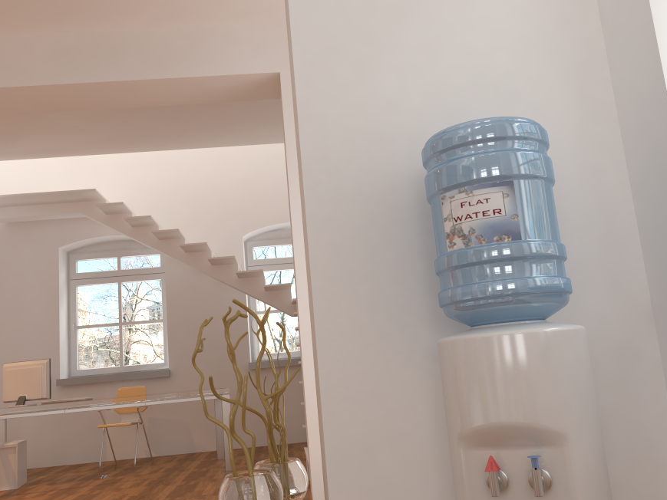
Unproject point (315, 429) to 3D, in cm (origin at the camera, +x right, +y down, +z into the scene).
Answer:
(-12, 118, 451)

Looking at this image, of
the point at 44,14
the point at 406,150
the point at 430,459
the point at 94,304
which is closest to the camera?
the point at 430,459

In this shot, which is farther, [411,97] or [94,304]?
[94,304]

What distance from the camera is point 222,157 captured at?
887cm

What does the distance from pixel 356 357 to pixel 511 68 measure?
3.77 ft

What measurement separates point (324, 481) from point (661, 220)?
1.41m

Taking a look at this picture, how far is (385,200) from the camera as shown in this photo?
2274 millimetres

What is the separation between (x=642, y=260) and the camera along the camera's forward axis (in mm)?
2295

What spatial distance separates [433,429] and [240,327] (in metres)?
6.53

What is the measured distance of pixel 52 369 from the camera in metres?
8.27

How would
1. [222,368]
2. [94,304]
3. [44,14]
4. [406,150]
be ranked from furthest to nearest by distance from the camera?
[94,304]
[222,368]
[44,14]
[406,150]

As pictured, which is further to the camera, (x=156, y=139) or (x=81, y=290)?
(x=81, y=290)

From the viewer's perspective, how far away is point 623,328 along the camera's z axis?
7.37 ft

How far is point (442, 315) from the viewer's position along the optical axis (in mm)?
2218

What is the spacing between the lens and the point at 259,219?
8759 millimetres

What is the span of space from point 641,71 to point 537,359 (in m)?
1.09

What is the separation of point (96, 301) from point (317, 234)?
906 cm

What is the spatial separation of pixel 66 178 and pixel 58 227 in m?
0.65

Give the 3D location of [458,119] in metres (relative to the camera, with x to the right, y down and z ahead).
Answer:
(0.43, -0.45, 2.34)

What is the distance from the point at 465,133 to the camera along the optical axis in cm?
189

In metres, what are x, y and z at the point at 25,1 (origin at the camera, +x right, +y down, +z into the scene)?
(-2.04, -1.64, 4.46)

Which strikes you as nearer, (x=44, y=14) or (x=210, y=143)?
(x=44, y=14)

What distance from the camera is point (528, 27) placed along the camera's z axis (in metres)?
2.42
